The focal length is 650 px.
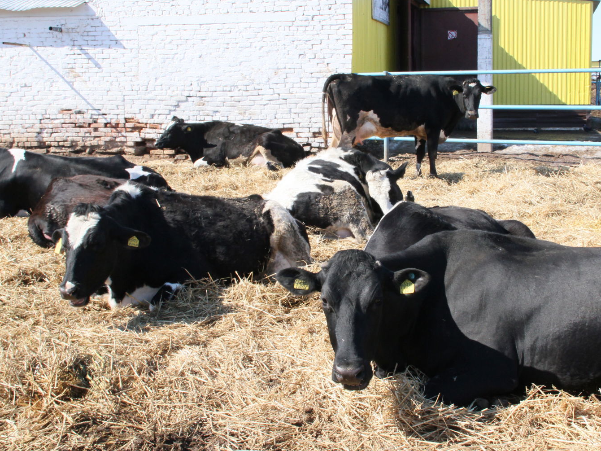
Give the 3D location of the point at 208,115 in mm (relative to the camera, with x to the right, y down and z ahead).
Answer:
(-2072, -2511, 14907)

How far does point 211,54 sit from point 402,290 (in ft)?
40.1

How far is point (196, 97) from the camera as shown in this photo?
14.9 metres

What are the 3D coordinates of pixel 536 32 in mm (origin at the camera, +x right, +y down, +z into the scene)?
(6973, -5701, 18667)

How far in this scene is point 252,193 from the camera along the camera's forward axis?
9.61 meters

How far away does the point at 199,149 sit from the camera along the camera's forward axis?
13.4 metres

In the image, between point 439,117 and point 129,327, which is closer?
point 129,327

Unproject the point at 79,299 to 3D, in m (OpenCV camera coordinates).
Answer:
(-1.54, 0.52, 4.67)

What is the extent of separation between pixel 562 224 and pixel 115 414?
528 cm

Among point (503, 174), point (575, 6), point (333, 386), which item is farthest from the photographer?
point (575, 6)

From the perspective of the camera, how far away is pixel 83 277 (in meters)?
4.67

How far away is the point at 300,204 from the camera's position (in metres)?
7.16

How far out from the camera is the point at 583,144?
10974 mm

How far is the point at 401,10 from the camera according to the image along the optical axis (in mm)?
17714

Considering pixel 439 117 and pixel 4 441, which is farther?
pixel 439 117

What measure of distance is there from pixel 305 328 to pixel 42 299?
2.09m

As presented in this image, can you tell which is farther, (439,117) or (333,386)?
(439,117)

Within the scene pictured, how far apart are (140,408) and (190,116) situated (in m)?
12.1

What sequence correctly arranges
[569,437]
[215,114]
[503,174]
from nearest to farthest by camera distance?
[569,437] → [503,174] → [215,114]

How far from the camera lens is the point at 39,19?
609 inches

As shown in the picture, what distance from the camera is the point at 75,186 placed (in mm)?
6767

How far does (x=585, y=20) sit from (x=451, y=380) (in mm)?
18246

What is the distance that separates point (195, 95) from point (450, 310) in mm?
12273
